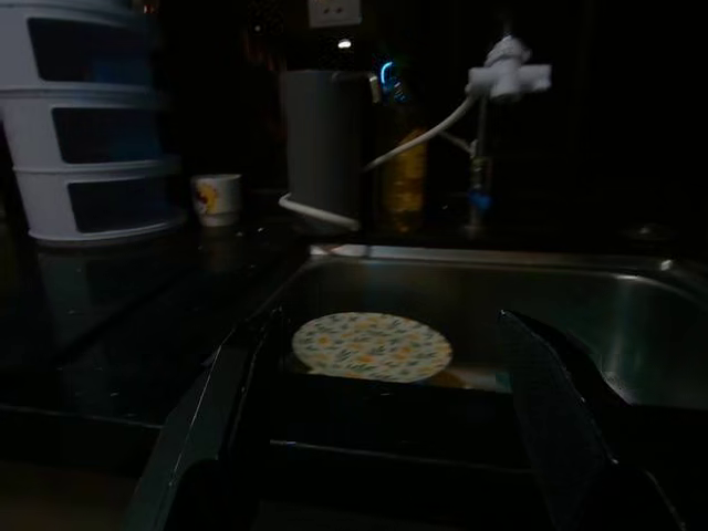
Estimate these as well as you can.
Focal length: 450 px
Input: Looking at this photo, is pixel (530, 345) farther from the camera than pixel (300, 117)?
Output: No
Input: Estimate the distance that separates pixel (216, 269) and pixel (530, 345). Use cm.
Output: Estimated: 50.0 centimetres.
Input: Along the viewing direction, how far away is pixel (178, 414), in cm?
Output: About 7.3 centimetres.
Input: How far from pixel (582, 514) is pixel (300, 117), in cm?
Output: Just about 63.0 centimetres.
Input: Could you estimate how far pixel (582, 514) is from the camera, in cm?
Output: The depth is 7.0 centimetres.
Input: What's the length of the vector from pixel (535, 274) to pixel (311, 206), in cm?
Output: Looks like 34.8 centimetres.
